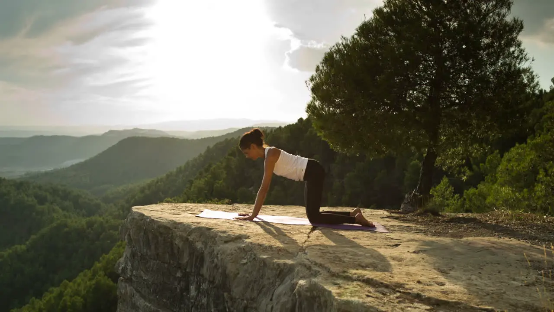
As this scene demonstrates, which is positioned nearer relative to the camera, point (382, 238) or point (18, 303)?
point (382, 238)

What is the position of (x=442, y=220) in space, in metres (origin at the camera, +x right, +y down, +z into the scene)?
(3.79, 1.48, 8.66)

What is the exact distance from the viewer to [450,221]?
8570 mm

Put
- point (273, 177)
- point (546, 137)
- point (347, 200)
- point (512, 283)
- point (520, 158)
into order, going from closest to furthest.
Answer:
point (512, 283) < point (546, 137) < point (520, 158) < point (347, 200) < point (273, 177)

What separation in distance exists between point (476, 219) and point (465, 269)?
16.3 feet

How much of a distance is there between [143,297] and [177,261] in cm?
161

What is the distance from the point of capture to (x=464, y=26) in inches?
372

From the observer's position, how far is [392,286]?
12.1ft

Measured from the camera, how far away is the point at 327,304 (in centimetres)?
363

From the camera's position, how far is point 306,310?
12.5 ft

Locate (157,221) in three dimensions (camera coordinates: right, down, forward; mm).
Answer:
(-2281, 1246, 7230)

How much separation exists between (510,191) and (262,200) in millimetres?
14576

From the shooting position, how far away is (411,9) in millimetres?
10156

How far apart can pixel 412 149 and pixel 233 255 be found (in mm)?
6827

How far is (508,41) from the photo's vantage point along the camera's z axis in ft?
32.1

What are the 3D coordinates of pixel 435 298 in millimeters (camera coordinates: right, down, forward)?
(1425, 1284, 3404)

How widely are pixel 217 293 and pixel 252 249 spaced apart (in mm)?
1092

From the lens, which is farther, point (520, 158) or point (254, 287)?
point (520, 158)

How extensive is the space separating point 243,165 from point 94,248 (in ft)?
161

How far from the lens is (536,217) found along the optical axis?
8.51m

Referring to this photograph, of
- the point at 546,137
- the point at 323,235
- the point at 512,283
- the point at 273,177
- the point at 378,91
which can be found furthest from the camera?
the point at 273,177

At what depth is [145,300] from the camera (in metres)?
7.59

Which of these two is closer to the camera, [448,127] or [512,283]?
[512,283]
